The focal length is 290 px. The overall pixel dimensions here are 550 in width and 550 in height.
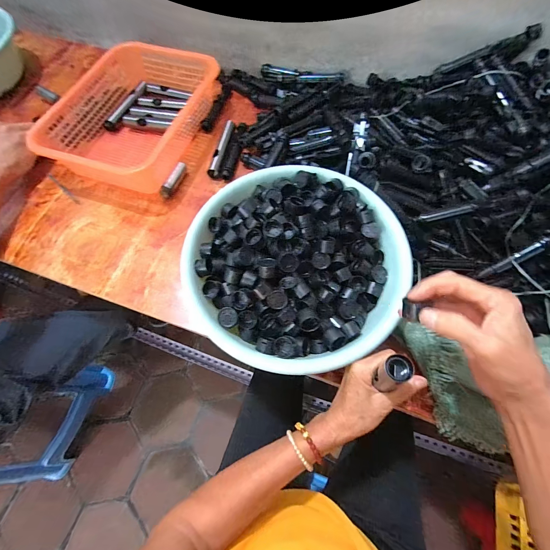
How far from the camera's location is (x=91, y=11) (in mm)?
676

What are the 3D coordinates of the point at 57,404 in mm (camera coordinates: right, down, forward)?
(-778, 463, 1031)

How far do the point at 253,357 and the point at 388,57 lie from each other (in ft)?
2.061

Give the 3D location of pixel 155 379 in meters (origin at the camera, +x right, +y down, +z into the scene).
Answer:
(-0.429, 0.374, 1.031)

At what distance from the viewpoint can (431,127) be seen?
462mm

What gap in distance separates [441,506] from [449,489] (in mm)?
56

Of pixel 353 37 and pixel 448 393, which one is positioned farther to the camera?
pixel 353 37

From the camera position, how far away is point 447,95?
0.452 meters

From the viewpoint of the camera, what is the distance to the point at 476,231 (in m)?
0.449

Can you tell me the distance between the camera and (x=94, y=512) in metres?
0.904

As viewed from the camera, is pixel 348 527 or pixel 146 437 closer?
pixel 348 527

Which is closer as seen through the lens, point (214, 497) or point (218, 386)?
point (214, 497)

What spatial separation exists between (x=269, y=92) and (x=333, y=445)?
2.194 ft

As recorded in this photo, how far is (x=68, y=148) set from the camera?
21.81 inches

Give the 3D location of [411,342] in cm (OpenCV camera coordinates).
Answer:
(18.3, 9.0, 38.8)

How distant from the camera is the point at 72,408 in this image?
885 mm

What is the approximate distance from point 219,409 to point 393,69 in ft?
3.713

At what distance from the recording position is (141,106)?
614 mm

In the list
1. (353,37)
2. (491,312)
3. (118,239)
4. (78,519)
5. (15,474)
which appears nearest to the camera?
(491,312)

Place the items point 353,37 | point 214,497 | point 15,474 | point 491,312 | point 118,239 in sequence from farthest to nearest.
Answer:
1. point 15,474
2. point 353,37
3. point 118,239
4. point 214,497
5. point 491,312

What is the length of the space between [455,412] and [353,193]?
330 mm

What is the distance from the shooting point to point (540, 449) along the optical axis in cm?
22.8

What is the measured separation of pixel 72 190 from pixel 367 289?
0.575 meters
